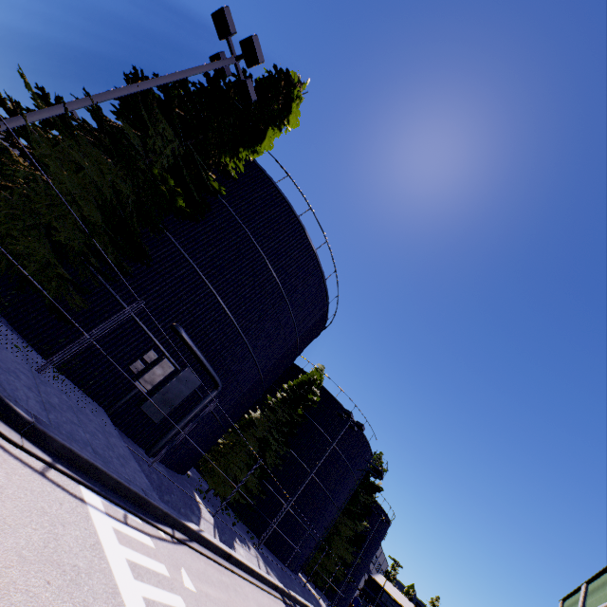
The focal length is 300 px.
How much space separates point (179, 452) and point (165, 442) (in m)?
2.06

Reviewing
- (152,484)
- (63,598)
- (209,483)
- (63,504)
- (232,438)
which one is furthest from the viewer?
(232,438)

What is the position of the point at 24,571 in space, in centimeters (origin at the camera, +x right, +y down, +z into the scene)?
(-280, 269, 305)

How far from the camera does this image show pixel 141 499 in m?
7.06

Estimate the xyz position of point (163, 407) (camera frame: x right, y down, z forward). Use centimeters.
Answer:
(-566, 421, 1229)

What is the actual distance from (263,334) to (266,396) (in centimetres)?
1442

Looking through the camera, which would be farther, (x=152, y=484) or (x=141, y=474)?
(x=152, y=484)

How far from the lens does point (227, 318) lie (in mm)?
13953

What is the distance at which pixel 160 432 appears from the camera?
42.0 feet

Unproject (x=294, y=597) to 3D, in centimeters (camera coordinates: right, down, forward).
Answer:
(-43, 1418, 1462)

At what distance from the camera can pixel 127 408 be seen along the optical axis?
38.0 feet

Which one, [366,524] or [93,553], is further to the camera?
[366,524]

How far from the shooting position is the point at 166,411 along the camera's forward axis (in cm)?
1241

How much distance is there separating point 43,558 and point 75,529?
108 centimetres

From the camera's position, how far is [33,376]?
7188 mm

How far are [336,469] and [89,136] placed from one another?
28.8 m

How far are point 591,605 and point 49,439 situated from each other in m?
37.7

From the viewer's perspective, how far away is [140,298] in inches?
468

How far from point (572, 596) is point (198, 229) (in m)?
44.5

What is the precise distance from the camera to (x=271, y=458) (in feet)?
76.2

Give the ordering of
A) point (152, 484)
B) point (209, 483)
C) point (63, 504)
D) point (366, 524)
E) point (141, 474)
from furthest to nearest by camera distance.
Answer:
point (366, 524), point (209, 483), point (152, 484), point (141, 474), point (63, 504)

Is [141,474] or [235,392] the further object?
[235,392]

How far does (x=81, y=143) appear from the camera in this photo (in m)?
8.37
